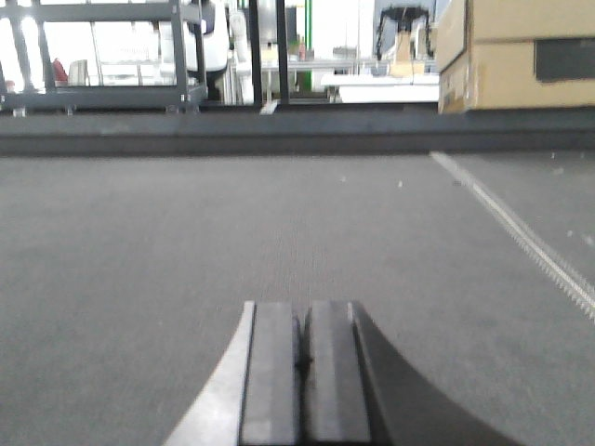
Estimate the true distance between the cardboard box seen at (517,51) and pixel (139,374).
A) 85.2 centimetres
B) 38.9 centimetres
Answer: A
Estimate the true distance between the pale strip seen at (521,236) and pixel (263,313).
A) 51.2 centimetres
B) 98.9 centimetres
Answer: A
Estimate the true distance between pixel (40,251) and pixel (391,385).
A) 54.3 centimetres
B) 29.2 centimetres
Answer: A
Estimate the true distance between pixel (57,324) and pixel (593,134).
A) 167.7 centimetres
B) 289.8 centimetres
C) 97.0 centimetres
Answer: C
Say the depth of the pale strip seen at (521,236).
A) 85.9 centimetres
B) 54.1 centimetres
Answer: B
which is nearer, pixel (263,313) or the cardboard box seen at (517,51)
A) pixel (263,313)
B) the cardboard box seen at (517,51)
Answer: A
